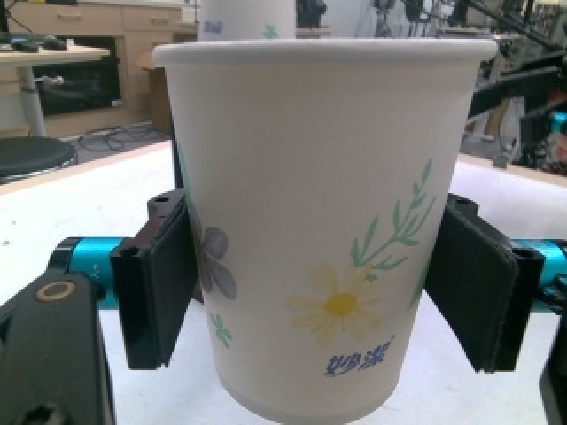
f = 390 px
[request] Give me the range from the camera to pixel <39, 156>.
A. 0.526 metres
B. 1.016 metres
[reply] B.
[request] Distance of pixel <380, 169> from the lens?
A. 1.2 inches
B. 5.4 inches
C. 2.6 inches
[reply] C.
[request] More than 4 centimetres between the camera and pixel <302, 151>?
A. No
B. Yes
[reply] B.
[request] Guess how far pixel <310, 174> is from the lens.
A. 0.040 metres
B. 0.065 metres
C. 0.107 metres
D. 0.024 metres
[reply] B.
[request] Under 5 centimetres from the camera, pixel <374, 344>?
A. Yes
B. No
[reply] B.
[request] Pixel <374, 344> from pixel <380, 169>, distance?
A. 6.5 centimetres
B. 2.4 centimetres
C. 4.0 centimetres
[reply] C.
